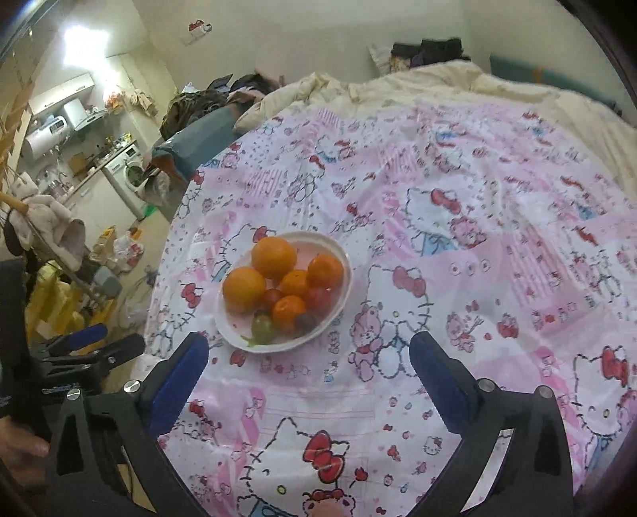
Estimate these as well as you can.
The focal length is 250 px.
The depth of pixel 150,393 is 62 millimeters.
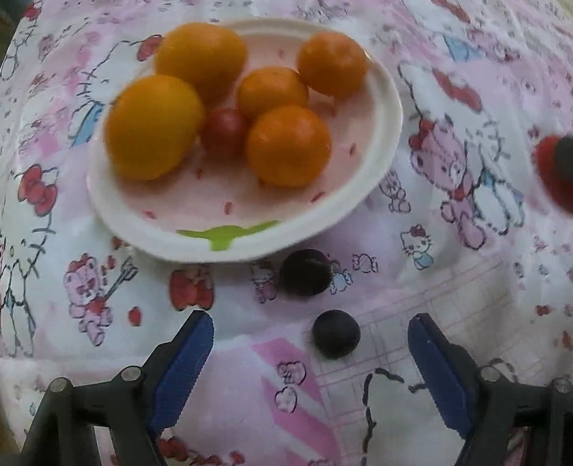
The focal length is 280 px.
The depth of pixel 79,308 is 125 millimeters.
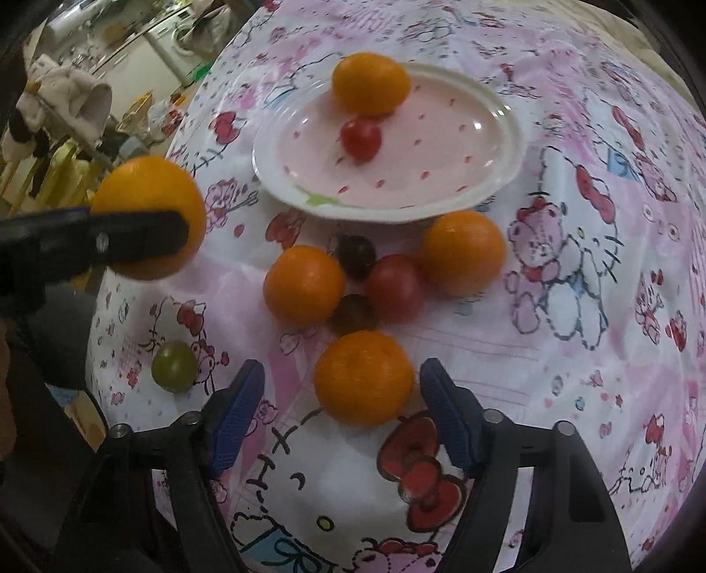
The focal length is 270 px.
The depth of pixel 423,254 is 123 millimeters.
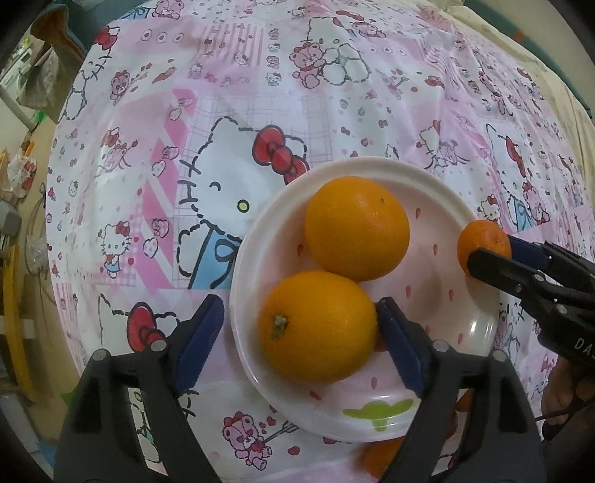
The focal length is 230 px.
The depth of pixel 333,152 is 171 millimeters.
